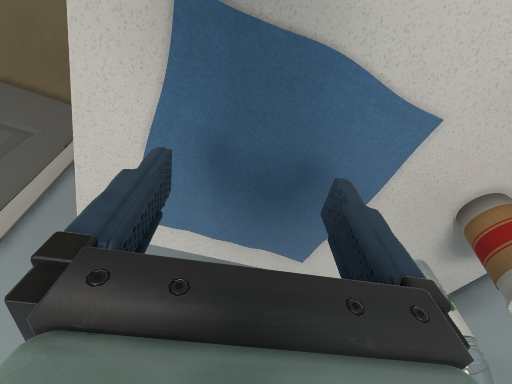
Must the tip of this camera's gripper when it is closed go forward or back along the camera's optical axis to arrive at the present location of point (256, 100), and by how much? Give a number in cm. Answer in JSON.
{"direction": "forward", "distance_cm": 6.8}

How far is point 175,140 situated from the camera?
244mm

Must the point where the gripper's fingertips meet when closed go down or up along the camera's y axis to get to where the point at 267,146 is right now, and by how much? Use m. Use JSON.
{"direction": "up", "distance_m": 0.040}

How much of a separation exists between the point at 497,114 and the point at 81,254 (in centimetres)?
33.3

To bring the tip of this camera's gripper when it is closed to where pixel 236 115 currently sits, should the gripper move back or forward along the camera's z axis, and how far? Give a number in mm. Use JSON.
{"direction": "forward", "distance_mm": 76}

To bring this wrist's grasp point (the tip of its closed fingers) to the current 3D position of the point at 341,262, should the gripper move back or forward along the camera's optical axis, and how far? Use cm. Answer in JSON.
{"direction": "back", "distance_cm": 3.0}

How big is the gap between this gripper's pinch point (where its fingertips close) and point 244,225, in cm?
18.1

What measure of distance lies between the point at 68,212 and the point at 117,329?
2.933ft

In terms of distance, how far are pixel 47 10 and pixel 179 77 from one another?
112.8cm

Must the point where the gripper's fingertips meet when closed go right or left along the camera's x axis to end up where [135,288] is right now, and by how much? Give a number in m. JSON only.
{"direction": "left", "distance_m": 0.024}

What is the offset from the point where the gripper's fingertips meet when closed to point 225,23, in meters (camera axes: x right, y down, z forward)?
(-0.020, -0.116, 0.029)

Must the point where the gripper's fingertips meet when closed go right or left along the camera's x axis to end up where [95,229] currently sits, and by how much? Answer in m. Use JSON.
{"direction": "left", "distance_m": 0.048}

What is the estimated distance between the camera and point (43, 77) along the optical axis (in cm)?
105.5

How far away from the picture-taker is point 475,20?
188 millimetres

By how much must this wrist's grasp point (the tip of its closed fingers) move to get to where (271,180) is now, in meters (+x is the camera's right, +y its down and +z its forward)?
(0.019, -0.008, 0.126)

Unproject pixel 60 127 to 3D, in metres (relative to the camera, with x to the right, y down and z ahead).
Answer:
(-0.773, -0.255, 1.002)

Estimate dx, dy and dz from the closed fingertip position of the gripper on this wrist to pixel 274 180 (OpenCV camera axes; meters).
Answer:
(0.023, -0.008, 0.126)

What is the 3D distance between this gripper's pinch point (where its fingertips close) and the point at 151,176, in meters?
0.06

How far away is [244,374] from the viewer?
45 millimetres

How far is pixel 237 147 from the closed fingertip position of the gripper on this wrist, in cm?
10.6
